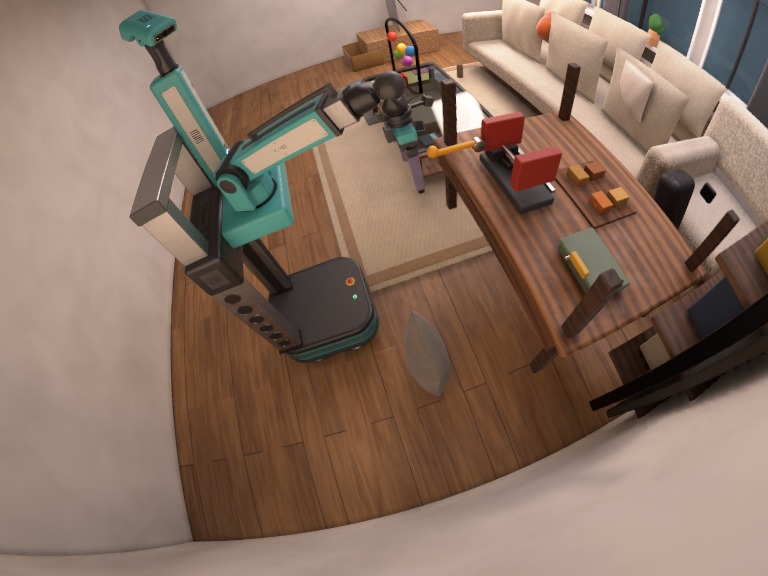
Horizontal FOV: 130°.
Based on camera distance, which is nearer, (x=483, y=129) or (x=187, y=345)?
(x=483, y=129)

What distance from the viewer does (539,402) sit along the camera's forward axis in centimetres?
157.7

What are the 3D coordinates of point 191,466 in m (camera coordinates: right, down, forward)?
(-1.201, 1.113, 1.666)

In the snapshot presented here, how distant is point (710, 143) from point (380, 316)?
2.560 m

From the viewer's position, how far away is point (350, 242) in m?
2.232

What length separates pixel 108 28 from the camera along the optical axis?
1.686 m

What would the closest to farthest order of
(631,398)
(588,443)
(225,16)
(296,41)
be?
(631,398), (588,443), (225,16), (296,41)

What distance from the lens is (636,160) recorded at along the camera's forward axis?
5.757 feet

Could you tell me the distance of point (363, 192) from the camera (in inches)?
96.48

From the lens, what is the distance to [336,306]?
173.5 centimetres

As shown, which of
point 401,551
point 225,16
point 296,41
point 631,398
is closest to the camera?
point 401,551

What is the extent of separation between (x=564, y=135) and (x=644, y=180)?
0.742 metres

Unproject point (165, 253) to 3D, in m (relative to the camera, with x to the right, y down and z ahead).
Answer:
(-1.811, -0.286, 2.389)

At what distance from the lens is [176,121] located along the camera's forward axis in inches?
33.56

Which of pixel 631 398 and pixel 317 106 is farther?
pixel 631 398

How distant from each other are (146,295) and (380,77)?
2.219 metres

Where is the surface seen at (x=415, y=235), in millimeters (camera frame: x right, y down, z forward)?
(206, -343, 2183)

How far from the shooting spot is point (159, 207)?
0.738m

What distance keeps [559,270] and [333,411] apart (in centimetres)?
133.4

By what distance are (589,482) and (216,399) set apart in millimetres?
2000

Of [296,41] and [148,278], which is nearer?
[148,278]

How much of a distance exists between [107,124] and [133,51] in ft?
4.109

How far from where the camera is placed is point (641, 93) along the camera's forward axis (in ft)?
4.829
